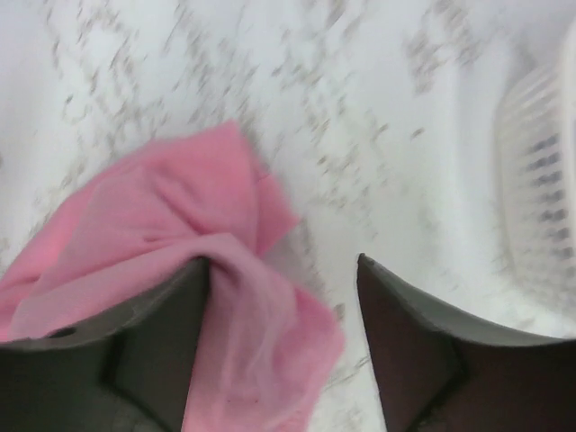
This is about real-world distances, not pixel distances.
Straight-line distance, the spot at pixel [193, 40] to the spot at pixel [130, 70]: 5.0 centimetres.
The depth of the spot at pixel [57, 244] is 21.1 centimetres.
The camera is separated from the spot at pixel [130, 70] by 24.6 centimetres.
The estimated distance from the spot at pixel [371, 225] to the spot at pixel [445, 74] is 14.3 centimetres.
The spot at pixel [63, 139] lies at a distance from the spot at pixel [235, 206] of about 13.6 centimetres.
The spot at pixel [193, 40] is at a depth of 25.5 centimetres.
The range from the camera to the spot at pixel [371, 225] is 26.5 centimetres.
